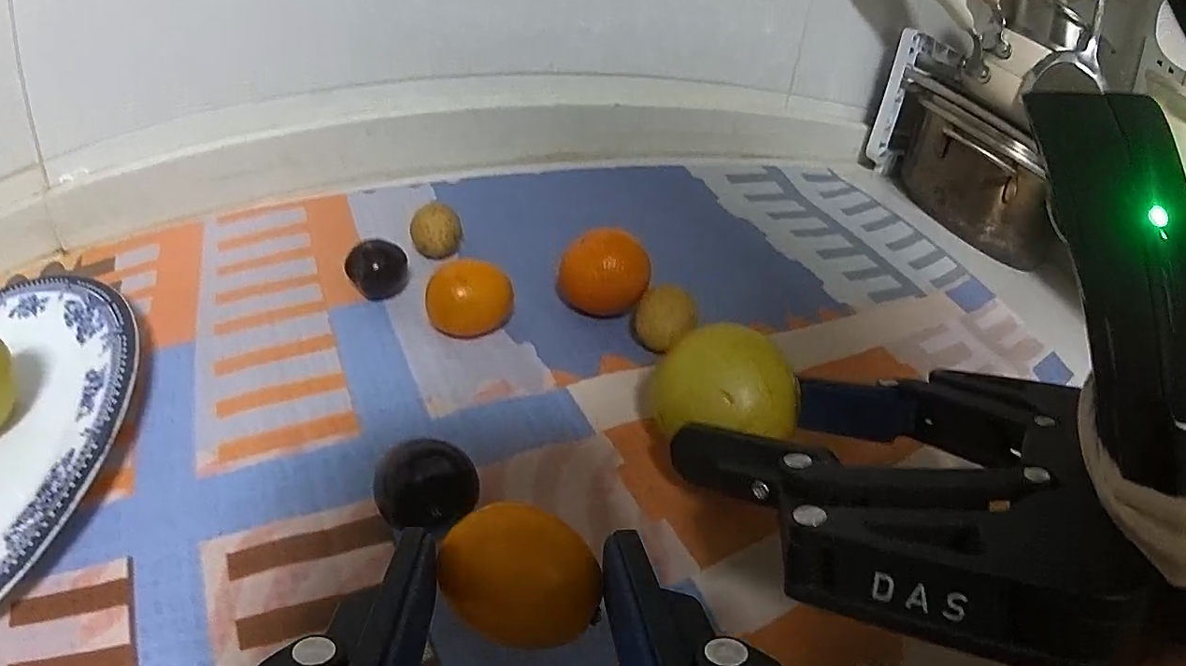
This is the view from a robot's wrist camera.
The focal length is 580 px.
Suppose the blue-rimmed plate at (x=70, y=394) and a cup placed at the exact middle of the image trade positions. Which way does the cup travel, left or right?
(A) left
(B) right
A

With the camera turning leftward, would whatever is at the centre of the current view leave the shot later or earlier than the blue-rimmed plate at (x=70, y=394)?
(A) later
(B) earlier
B

